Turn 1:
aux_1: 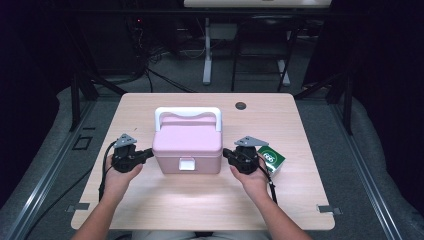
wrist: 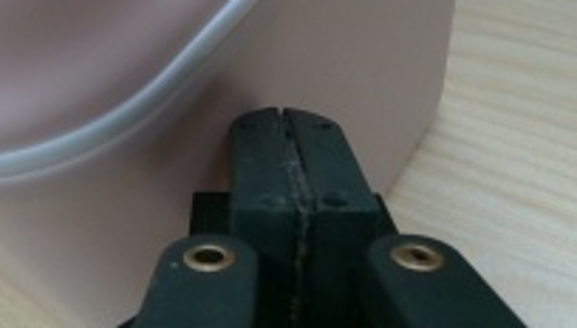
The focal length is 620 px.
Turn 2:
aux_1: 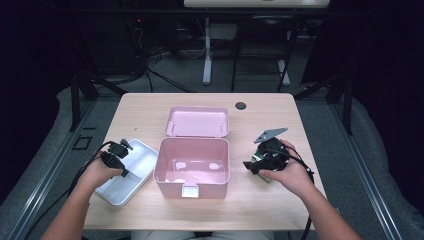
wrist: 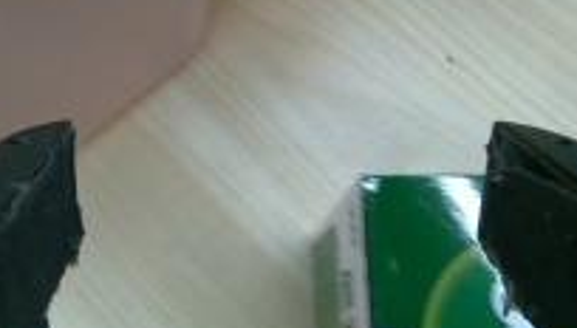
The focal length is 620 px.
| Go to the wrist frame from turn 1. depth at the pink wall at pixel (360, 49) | 135 mm |
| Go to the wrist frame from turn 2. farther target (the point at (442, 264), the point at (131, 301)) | the point at (131, 301) |
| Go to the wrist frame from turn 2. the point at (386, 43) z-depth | 257 mm |
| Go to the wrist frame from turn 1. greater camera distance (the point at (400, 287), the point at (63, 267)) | the point at (63, 267) |
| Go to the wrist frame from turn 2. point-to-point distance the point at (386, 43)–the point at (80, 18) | 140 mm |
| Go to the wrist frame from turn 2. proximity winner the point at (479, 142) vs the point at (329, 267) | the point at (329, 267) |
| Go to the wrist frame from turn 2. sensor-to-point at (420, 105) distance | 250 mm |
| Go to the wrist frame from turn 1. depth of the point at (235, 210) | 76 mm |
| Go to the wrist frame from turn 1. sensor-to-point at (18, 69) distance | 64 mm |
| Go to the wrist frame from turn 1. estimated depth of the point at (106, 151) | 74 mm |
